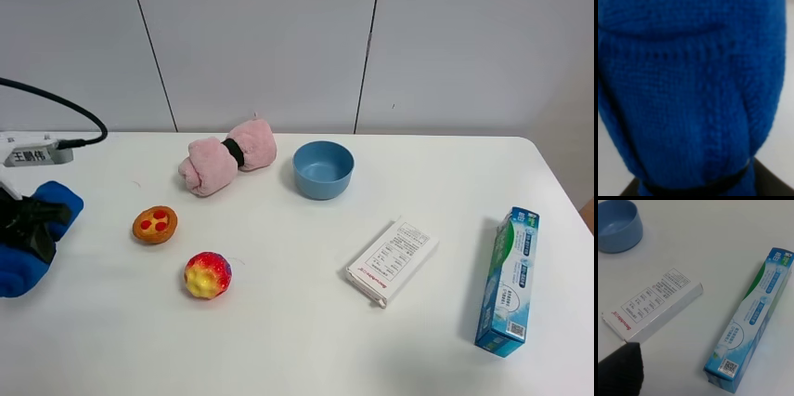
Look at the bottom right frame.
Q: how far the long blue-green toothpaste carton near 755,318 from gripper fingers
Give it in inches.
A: Approximately 6.2in.
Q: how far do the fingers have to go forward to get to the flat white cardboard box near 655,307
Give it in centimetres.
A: Approximately 19.8cm.
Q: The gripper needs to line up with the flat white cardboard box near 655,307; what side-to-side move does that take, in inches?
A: Left: 3.9in.
